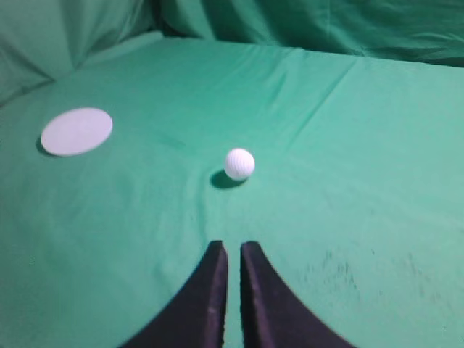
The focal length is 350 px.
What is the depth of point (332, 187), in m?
0.438
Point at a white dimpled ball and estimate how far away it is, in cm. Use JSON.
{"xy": [239, 168], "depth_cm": 45.1}
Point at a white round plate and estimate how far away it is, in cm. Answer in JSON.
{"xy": [77, 130], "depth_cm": 63.5}
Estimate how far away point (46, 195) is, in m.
0.527
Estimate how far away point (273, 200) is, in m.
0.438
